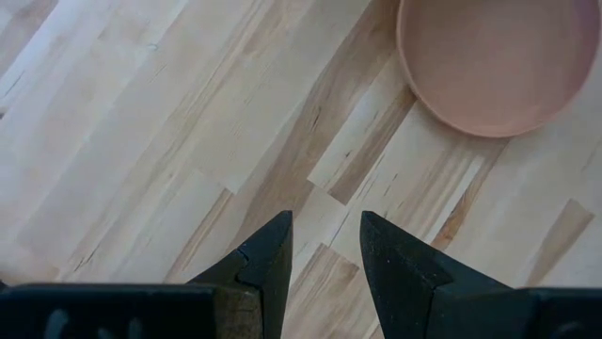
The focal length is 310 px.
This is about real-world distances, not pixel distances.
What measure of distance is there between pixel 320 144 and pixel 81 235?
22.5 cm

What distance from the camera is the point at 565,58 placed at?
0.986 feet

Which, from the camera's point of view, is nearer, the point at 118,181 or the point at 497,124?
the point at 118,181

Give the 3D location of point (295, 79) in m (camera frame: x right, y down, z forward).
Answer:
(-0.006, -0.085, 0.280)

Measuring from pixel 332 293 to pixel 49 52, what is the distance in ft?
1.08

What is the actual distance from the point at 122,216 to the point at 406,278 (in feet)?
0.88

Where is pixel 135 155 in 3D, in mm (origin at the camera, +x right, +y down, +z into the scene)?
(-148, -14, 268)

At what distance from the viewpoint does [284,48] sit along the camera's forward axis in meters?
0.28

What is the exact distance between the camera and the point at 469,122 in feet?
0.96

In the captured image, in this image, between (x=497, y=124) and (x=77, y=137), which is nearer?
(x=77, y=137)

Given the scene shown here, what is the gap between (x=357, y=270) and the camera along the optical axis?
0.28 meters

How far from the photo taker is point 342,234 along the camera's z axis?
0.924 ft

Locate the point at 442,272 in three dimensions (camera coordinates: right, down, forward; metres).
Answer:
(0.029, 0.021, 0.064)

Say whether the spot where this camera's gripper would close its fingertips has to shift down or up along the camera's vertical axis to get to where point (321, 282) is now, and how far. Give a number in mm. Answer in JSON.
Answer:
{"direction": "down", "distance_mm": 83}

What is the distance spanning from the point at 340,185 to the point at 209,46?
0.17 m

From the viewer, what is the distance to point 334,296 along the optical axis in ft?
0.92

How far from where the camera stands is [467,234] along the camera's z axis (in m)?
0.29

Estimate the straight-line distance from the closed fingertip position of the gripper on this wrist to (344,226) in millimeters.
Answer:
177

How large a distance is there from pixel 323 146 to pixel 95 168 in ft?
0.66

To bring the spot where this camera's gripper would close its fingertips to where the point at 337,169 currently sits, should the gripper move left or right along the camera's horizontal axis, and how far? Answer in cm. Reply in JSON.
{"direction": "right", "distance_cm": 2.2}

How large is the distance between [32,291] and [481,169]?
32.9cm

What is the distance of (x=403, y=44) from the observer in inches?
11.22

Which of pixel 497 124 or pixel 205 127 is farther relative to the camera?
pixel 497 124

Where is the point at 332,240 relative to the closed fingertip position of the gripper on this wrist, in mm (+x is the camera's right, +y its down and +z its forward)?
(17, 44, 171)

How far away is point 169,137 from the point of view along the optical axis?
10.64 inches
